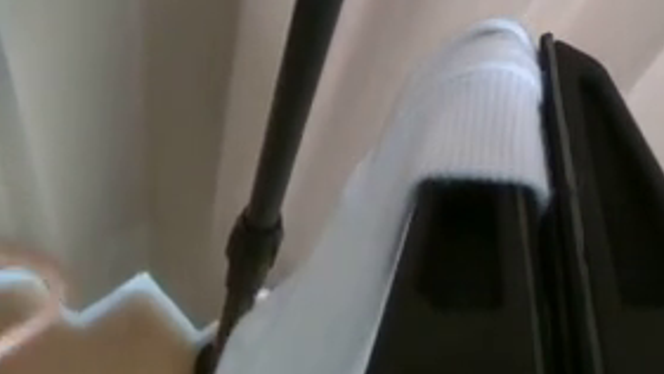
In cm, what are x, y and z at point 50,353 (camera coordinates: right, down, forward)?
(-40.4, 24.1, 126.7)

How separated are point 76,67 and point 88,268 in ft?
1.458

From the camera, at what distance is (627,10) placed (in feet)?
2.217

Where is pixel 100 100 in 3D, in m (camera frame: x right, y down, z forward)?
(-0.245, -0.096, 0.890)

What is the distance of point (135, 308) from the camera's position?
1326mm

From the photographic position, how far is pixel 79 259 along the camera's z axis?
3.768 feet

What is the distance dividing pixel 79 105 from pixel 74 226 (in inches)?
9.61

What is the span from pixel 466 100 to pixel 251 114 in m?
0.716

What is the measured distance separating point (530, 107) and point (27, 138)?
817 mm

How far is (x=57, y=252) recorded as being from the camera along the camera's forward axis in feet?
3.623

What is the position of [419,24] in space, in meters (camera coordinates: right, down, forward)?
(0.086, -0.156, 0.735)

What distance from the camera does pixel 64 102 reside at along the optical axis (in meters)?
0.849

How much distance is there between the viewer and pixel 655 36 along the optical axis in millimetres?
703

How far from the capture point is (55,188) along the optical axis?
960mm

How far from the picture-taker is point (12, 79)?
0.772 metres

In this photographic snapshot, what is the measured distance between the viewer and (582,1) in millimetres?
674
